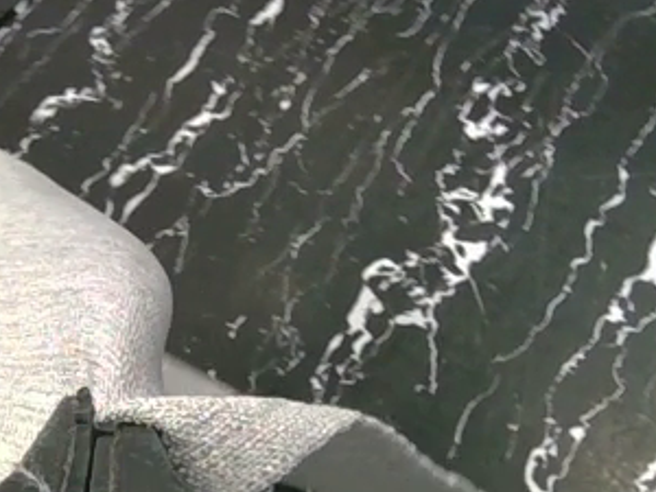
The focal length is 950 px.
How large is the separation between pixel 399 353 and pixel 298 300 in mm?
75

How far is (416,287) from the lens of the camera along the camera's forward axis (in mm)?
591

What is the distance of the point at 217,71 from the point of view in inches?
27.83

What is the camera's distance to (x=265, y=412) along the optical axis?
142mm

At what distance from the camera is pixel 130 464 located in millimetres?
105

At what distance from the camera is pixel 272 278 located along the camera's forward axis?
24.56 inches

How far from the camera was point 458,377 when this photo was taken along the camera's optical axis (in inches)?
22.10

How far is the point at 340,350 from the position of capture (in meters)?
0.59

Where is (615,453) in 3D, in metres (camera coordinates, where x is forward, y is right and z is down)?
(0.521, 0.145, 0.109)

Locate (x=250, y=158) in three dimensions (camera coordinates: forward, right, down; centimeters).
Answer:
(66.5, -5.7, -6.0)

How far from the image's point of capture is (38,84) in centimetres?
76.0

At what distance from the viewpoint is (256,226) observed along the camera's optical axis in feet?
2.11

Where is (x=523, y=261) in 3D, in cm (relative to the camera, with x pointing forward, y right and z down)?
(57.8, 10.9, 1.0)

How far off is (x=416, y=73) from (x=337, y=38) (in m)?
0.07

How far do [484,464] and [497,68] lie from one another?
252 millimetres
